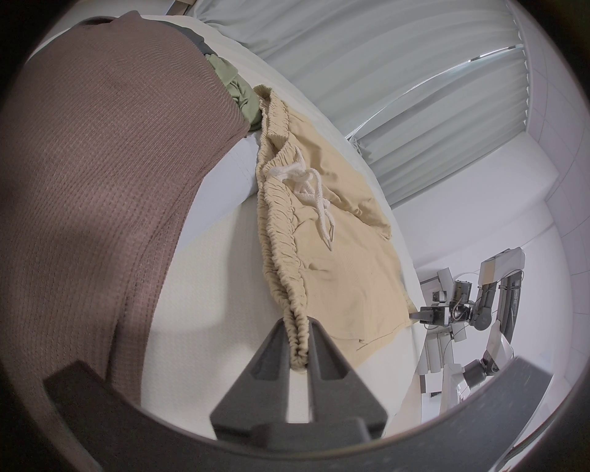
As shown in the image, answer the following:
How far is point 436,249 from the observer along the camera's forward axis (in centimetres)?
172.9

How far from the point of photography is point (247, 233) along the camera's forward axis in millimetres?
117

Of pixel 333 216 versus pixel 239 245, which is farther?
pixel 333 216

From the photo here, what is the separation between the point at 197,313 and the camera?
0.231ft

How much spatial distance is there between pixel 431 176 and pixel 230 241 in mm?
2345

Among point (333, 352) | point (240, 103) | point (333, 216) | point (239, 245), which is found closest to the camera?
point (333, 352)

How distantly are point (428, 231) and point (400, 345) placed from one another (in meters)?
2.202

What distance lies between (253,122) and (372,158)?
157.5 centimetres

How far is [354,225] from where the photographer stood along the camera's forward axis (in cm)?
27.1

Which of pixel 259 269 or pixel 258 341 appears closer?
pixel 258 341

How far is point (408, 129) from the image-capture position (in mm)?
1037

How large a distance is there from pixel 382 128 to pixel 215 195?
1548 mm

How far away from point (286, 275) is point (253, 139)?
0.140m

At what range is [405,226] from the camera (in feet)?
6.411

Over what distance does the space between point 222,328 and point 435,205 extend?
252.3cm

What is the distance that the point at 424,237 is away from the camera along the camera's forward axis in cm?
181.4

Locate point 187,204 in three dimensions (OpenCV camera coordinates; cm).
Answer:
(-5.6, -1.7, 7.2)

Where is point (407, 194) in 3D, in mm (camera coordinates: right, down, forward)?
(1505, -558, 1812)

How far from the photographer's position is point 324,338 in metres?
0.068

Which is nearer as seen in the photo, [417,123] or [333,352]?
[333,352]

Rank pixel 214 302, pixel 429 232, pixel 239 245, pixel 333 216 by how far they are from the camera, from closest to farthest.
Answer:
pixel 214 302
pixel 239 245
pixel 333 216
pixel 429 232

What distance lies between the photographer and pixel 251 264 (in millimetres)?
108

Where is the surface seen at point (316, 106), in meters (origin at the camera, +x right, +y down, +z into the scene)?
(0.154, -0.931, 0.940)
